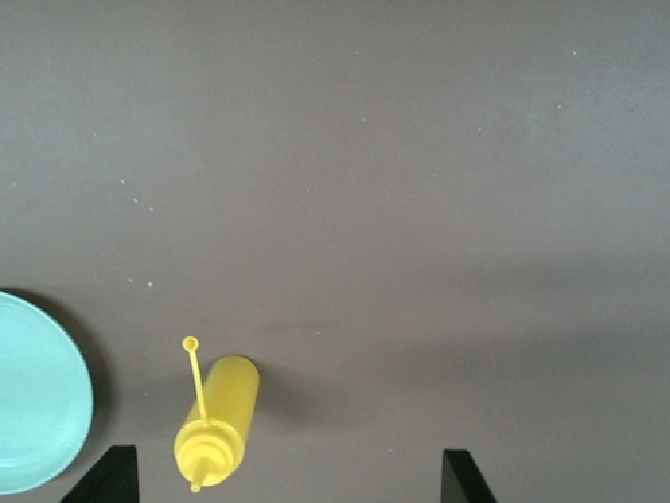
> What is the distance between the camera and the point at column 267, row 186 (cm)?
46.6 centimeters
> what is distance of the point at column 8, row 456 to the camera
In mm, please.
487 millimeters
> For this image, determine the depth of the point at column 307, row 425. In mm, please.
495 millimeters
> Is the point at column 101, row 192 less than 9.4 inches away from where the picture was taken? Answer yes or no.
no
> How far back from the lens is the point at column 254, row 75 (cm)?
45.3 centimeters
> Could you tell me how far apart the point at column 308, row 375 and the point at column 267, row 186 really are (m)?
0.181 meters
